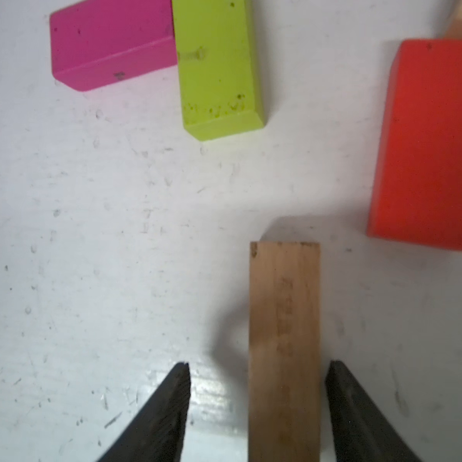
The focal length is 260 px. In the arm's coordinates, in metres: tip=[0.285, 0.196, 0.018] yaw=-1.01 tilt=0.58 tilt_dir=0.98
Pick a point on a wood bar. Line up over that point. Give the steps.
Wood bar: pixel (285, 320)
Going straight down, the gripper lands at: (260, 376)
Gap right in the image ≈ 0.011 m
Gap up in the image ≈ 0.021 m
Image right, in the arm's axes = (cos(yaw), sin(yaw)) = (cos(-1.01), sin(-1.01)) = (0.532, -0.847)
Image up, in the arm's axes = (-sin(yaw), cos(yaw)) = (0.847, 0.532)
Move = gap right × image right + gap up × image up = 0.011 × (0.532, -0.847) + 0.021 × (0.847, 0.532) = (0.024, 0.002) m
New position = tip + move = (0.285, 0.196) + (0.024, 0.002) = (0.309, 0.198) m
Length of the move = √(0.024² + 0.002²) = 0.024 m
Lined up before the move (within 0.02 m)? 0.024 ≥ 0.02, so no
